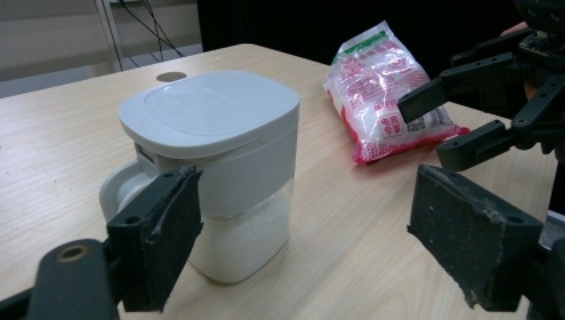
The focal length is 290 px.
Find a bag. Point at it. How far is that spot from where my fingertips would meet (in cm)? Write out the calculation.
Where the fingertips would meet: pixel (307, 179), depth ≈ 11.4 cm
Bag: pixel (388, 94), depth ≈ 31.5 cm
Forward = object depth − fingertip depth = 31.5 − 11.4 = 20.1 cm
Right of the fingertips ≈ 10.6 cm
Down from the fingertips ≈ -8.0 cm
Straight-line distance = √(forward² + right² + down²) = √(20.1² + 10.6² + (-8.0)²) = 24.1 cm
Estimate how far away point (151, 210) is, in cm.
7.0
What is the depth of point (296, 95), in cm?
15.9
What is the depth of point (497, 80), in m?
0.223
